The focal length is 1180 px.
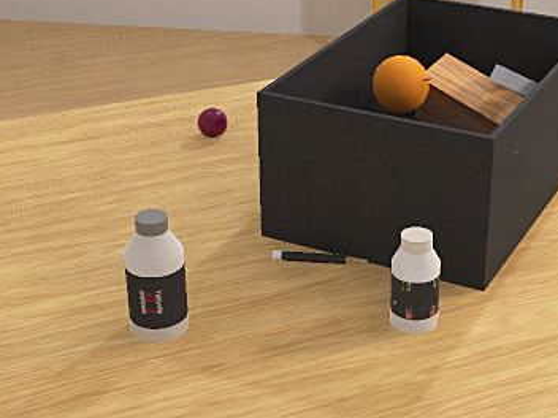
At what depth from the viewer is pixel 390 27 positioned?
4.857 ft

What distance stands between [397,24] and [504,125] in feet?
1.311

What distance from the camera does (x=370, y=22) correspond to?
1.421 meters

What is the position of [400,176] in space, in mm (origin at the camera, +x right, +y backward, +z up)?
(122, -1178, 33)

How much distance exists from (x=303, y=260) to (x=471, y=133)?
23.8cm

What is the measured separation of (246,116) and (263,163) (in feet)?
1.144

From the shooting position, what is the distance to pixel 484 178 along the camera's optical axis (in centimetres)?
113.1

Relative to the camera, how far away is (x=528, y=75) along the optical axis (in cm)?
146.8

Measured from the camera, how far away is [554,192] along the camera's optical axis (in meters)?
1.365

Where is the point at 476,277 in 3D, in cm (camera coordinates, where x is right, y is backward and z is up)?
(20.0, -118.4, -7.0)

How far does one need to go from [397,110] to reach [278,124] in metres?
0.172

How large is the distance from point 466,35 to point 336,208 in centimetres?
38.0

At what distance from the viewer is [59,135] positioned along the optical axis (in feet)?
5.090

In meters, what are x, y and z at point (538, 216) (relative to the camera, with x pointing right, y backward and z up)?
(0.294, -1.322, -0.008)

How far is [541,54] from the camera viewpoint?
4.749 ft

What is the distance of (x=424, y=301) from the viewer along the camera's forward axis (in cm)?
110.7

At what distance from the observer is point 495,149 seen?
1.118 meters
